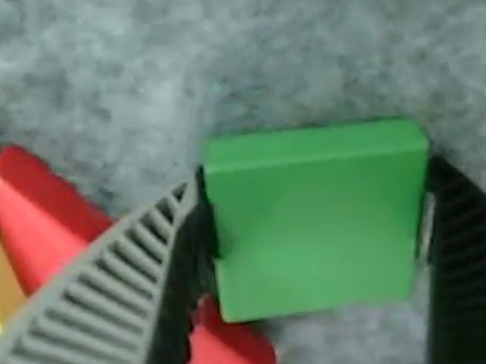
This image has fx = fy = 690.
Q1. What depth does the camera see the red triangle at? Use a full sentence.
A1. Relative to the camera, the red triangle sits at a depth of 11.6 centimetres.

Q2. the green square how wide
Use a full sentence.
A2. The width of the green square is 3.5 centimetres.

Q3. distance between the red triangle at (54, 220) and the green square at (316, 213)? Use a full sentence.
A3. The red triangle and the green square sit about 4.4 centimetres from each other.

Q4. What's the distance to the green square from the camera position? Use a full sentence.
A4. Relative to the camera, the green square sits at a depth of 11.2 centimetres.

